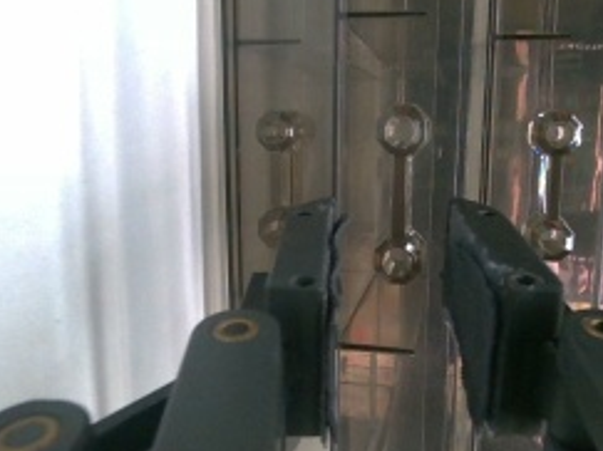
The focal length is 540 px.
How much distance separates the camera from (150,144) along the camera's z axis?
0.12 meters

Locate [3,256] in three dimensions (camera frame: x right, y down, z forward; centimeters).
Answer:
(-4.3, 0.4, 8.1)

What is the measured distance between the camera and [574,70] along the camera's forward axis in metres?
0.12

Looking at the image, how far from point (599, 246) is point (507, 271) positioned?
53 millimetres

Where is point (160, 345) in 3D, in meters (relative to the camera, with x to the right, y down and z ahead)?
(-0.031, 0.026, 0.122)

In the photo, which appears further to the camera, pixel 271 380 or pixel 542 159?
pixel 542 159

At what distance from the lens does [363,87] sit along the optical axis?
12.4 cm

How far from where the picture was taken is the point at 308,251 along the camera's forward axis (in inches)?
3.37

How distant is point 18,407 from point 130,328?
0.174 ft

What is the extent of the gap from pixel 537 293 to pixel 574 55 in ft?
0.26

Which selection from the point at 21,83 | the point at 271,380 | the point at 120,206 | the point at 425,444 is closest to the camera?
the point at 271,380

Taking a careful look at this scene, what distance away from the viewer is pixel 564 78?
125 mm

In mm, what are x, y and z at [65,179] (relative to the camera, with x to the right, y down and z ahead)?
(-39, -8, 92)

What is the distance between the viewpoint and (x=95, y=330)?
0.10 metres

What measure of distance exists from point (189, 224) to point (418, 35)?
6.9cm

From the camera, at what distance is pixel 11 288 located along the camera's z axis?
0.08m

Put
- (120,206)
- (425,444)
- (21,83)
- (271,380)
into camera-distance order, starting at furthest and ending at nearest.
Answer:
(425,444) > (120,206) > (21,83) > (271,380)

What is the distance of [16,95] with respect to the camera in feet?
0.27

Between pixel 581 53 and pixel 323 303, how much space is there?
0.10m

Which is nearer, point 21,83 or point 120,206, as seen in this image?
point 21,83

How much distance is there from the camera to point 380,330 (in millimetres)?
140

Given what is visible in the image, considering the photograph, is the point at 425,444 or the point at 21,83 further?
the point at 425,444
